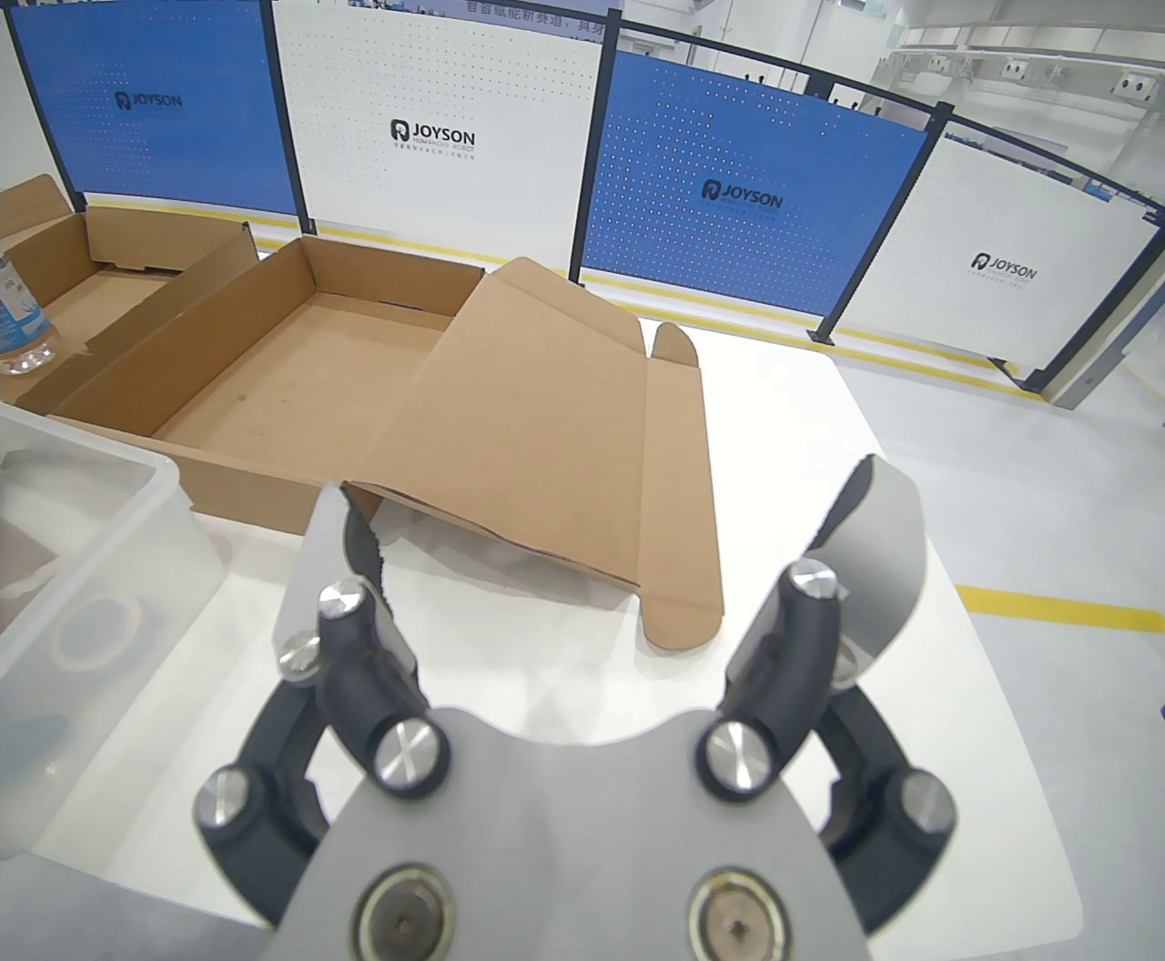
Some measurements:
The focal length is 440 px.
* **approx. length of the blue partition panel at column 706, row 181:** 1414 millimeters
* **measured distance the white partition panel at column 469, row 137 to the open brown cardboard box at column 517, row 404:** 2273 millimeters
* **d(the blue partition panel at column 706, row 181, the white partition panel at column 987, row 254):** 1510 millimeters
